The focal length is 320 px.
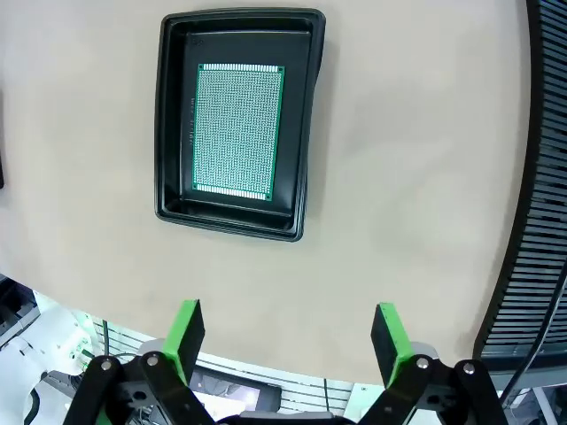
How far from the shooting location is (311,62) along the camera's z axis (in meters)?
0.217

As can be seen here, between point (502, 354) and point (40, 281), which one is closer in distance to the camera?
point (502, 354)

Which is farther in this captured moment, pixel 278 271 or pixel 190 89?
pixel 278 271

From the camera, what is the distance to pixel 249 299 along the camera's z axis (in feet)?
1.092

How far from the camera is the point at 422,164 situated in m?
0.251

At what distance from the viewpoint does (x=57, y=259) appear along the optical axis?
0.390 metres

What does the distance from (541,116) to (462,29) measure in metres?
0.100

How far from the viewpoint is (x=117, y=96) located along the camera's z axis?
28.5 centimetres

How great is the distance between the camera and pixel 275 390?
1.807 feet

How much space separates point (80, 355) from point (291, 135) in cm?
72.4

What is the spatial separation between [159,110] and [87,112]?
0.432ft

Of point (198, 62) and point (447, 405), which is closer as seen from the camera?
point (447, 405)

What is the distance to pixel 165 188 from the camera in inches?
10.90

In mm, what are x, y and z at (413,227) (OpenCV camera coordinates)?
(117, 5, 271)

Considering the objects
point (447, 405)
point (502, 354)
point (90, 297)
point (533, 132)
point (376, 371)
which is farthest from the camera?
point (90, 297)

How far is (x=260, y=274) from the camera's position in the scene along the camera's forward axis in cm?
32.0

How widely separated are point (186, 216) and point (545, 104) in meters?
0.336

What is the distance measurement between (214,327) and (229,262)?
0.095 metres

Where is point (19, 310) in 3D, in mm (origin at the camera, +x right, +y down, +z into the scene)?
(-2100, 712, 1825)

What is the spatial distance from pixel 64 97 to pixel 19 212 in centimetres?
22.5

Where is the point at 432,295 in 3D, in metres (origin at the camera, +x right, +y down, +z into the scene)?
(0.150, 0.074, 0.288)

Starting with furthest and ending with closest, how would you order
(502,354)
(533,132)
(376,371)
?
(376,371), (502,354), (533,132)

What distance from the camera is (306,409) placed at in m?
0.572
